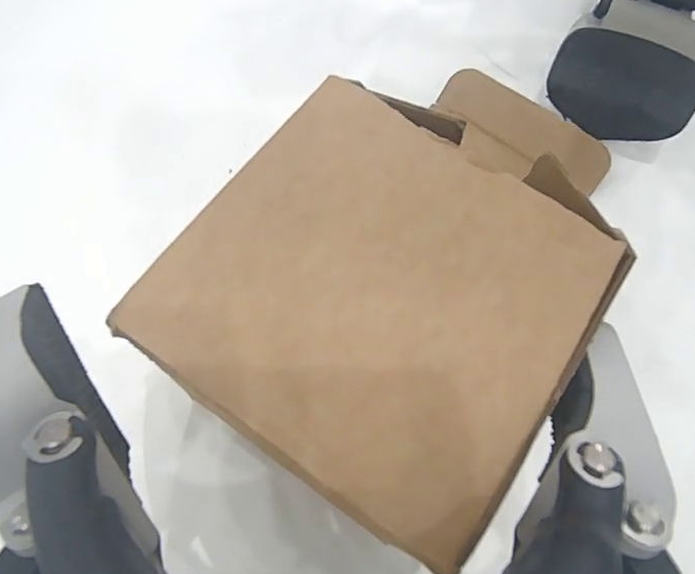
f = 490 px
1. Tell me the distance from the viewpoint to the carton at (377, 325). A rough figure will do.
10cm.
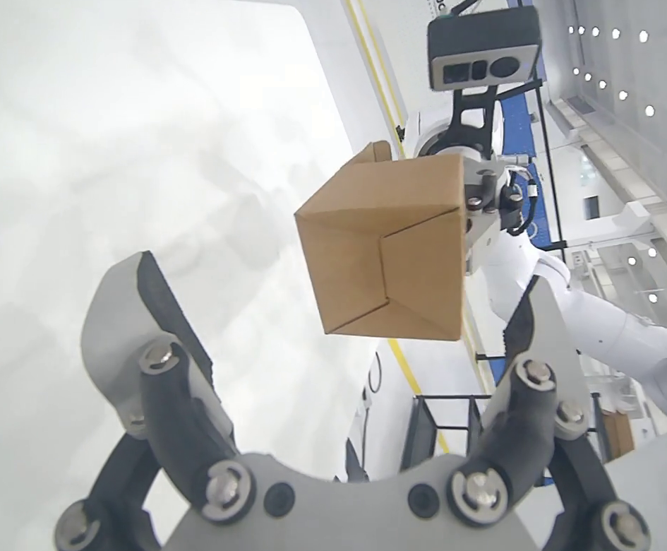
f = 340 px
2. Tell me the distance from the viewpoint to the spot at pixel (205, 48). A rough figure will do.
37cm.
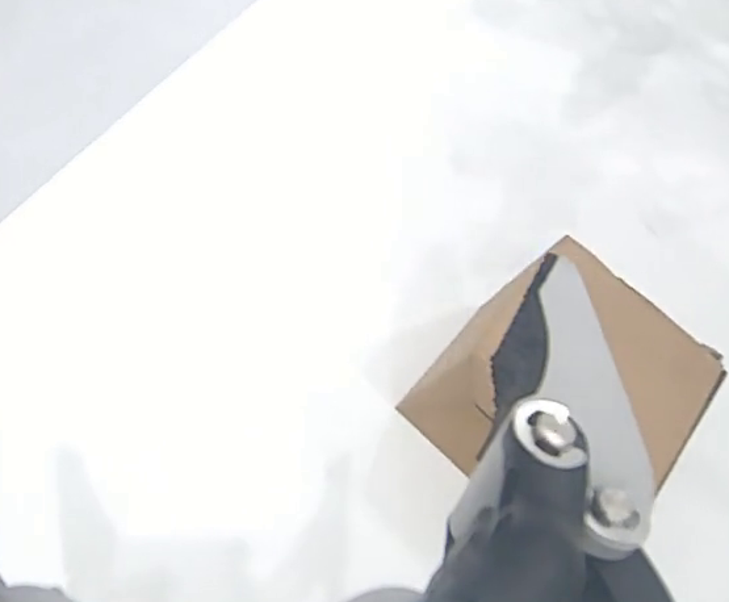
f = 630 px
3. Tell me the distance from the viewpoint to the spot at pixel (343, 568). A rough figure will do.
29cm.
